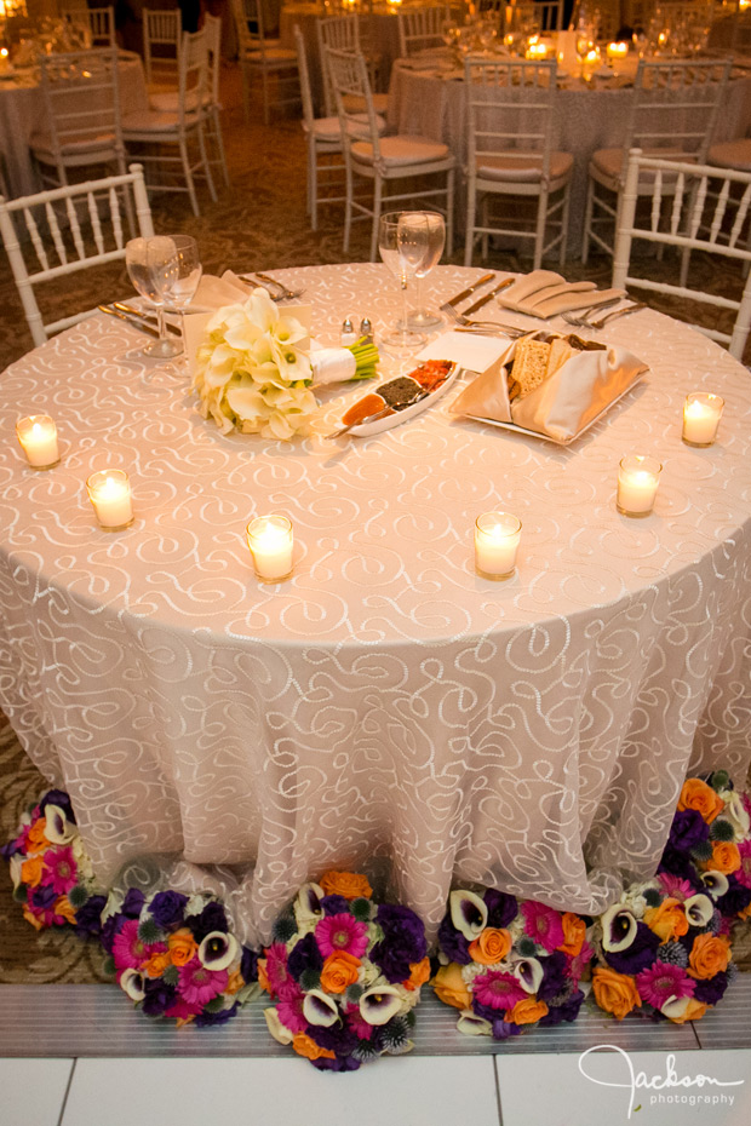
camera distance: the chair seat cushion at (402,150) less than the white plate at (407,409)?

no

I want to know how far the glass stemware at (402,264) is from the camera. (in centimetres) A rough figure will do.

232 centimetres

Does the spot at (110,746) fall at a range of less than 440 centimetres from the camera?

yes

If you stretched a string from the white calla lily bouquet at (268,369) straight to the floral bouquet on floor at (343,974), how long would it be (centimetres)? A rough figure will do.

95 centimetres

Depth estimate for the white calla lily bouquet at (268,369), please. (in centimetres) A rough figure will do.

203 centimetres

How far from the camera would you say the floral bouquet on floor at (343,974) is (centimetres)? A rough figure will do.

207 centimetres

